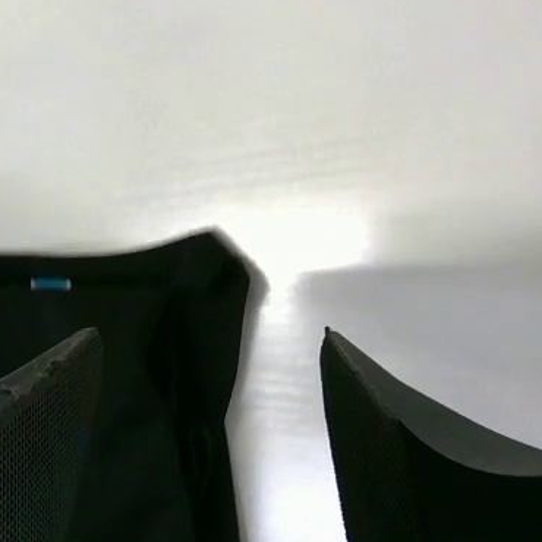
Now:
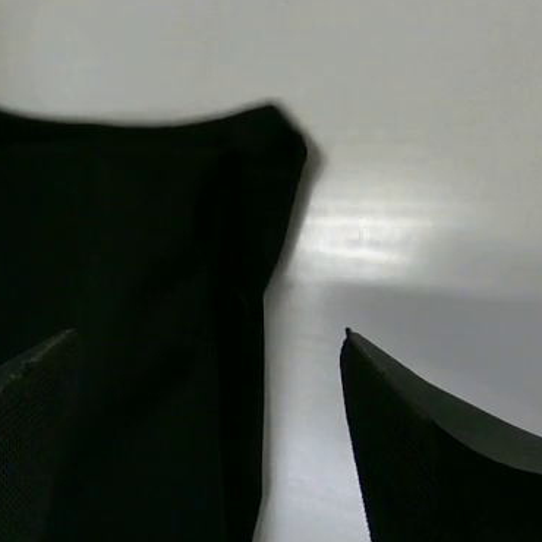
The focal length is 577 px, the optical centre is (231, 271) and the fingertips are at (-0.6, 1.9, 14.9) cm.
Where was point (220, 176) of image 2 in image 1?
[167, 308]
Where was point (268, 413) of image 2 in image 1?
[244, 531]
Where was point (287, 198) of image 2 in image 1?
[236, 327]
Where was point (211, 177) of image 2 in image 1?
[159, 310]
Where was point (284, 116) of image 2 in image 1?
[223, 244]
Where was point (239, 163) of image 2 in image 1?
[184, 293]
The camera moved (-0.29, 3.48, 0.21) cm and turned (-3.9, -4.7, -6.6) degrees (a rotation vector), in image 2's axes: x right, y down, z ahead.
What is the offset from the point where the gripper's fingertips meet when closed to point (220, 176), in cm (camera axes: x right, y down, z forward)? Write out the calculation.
Match in image 1: (167, 308)
Lens distortion: small
Without the rotation = (167, 308) rotated by (3.9, 4.7, 6.6) degrees = (213, 264)
Shift in y = 264 - 176 = 88 px
Pixels from centre = 264 - 271 = -7 px
Depth = (focal length * move down - pixels from centre * move ahead) / shift = (577 * 3.48 - (-7) * 0.21) / 88 = (2007.96 - (-1.47)) / 88 = 2009.43 / 88 = 22.8 cm
Right of the camera = (x - centre x) * depth / focal length = (220 - 231) * 22.8 / 577 = -0.4 cm
Down from the camera = (y - centre y) * depth / focal length = (176 - 271) * 22.8 / 577 = -3.8 cm
From the fingertips = (right, down, depth) - fingertips = (-0.4, -3.8, 22.8) - (-0.6, 1.9, 14.9) = (0.2, -5.7, 7.9) cm
Would the fingertips close on that exact spot? no
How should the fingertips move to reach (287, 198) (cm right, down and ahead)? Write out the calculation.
Match in image 1: (236, 327)
Lens distortion: small
Without the rotation = (236, 327) rotated by (3.9, 4.7, 6.6) degrees = (279, 291)
Shift in y = 291 - 198 = 93 px
Pixels from centre = 291 - 271 = 20 px
Depth = (focal length * move down - pixels from centre * move ahead) / shift = (577 * 3.48 - 20 * 0.21) / 93 = (2007.96 - 4.2) / 93 = 2003.76 / 93 = 21.5 cm
Right of the camera = (x - centre x) * depth / focal length = (287 - 231) * 21.5 / 577 = 2.1 cm
Down from the camera = (y - centre y) * depth / focal length = (198 - 271) * 21.5 / 577 = -2.7 cm
From the fingertips = (right, down, depth) - fingertips = (2.1, -2.7, 21.5) - (-0.6, 1.9, 14.9) = (2.7, -4.6, 6.6) cm
Would the fingertips close on that exact spot? no
